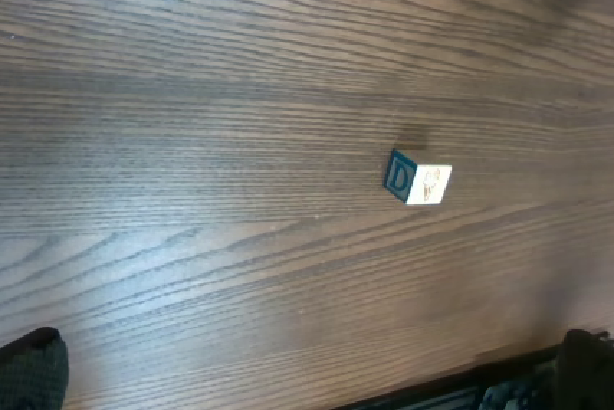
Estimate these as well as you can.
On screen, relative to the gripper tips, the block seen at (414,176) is higher.
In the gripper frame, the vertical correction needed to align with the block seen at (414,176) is 5.5 centimetres down.
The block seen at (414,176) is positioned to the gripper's right.
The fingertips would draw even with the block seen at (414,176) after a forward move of 20.8 centimetres.
